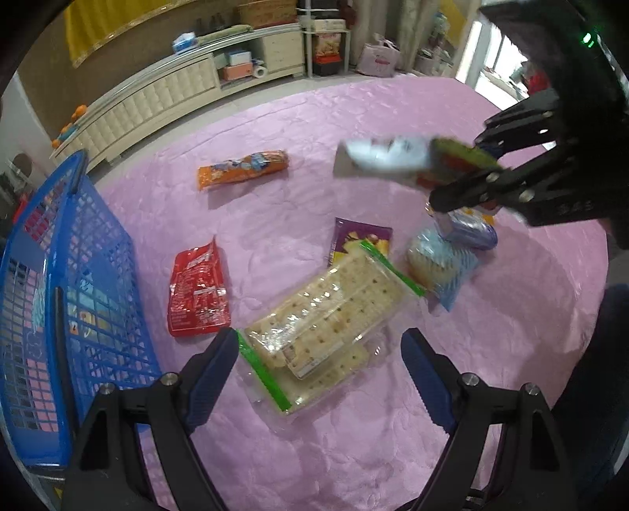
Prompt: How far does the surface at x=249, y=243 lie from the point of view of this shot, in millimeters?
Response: Approx. 201mm.

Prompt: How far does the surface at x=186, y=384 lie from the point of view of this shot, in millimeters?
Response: Approx. 66mm.

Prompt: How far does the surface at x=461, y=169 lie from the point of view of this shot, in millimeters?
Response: Approx. 114mm.

